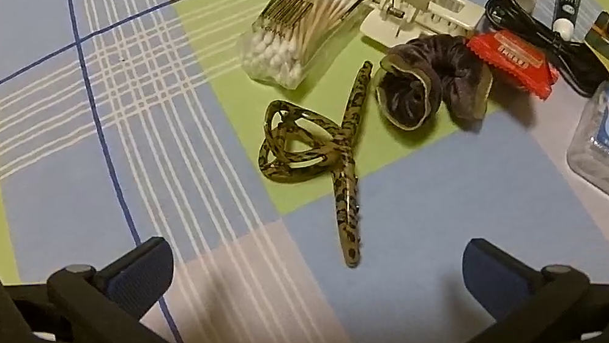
Would rotating the camera to the left push the dark scrunchie further from the centre of view?
Answer:
Yes
In normalised coordinates running from -1 at the left edge to +1 at the right edge, is the dark scrunchie's horizontal coordinate negative or positive?
Answer:
Positive
Suppose the image is mirrored top-to-bottom; is the cotton swab pack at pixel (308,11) then positioned lower in it than the dark scrunchie?
Answer:
Yes
